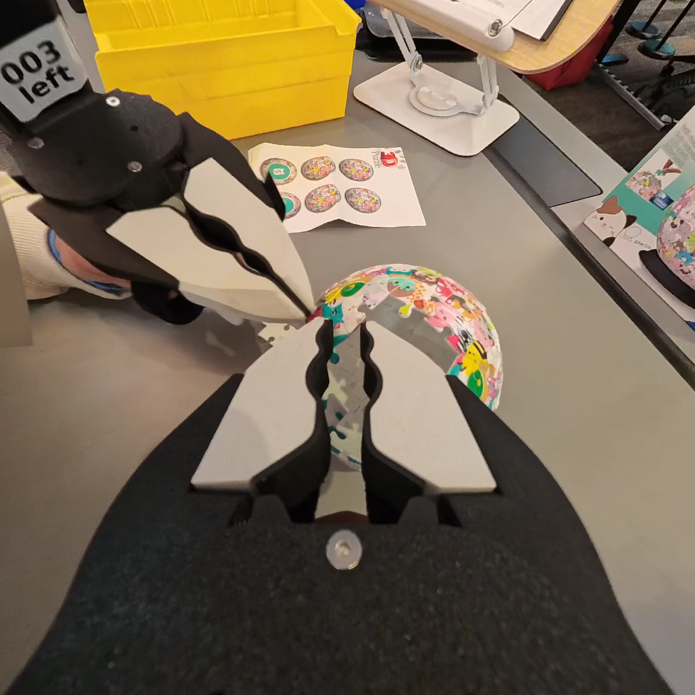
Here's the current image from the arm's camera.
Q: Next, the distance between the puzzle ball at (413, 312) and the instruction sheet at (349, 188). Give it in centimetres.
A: 28.9 centimetres
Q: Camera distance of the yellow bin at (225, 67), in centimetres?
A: 31.9 centimetres
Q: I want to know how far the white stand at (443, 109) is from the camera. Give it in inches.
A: 17.2 inches
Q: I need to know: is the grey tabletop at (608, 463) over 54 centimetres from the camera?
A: no
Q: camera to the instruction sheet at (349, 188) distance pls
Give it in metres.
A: 0.361 metres
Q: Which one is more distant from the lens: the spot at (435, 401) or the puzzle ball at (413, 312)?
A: the puzzle ball at (413, 312)
